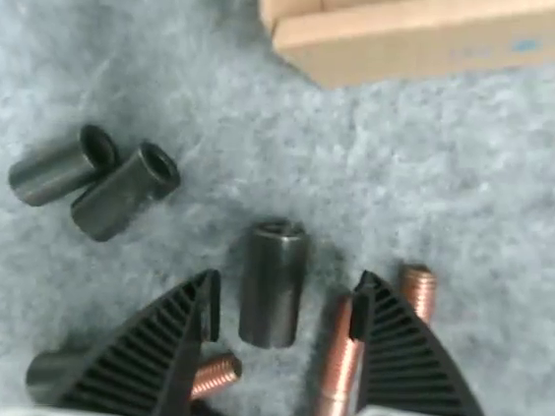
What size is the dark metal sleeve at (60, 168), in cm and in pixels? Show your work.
True size ≈ 4.1 cm
Edges: (15, 194), (111, 141)
Apparent size = √((111 - 15)² + (194 - 141)²) = 110 px
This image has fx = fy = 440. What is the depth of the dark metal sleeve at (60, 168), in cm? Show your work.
Depth = focal length × true size / apparent size = 440 × 4.1 / 110 = 16.4 cm
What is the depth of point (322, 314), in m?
0.140
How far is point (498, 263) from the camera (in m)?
0.122
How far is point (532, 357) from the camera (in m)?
0.121
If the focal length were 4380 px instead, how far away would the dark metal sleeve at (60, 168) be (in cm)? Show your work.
Depth = focal length × true size / apparent size = 4380 × 4.1 / 110 = 163.3 cm
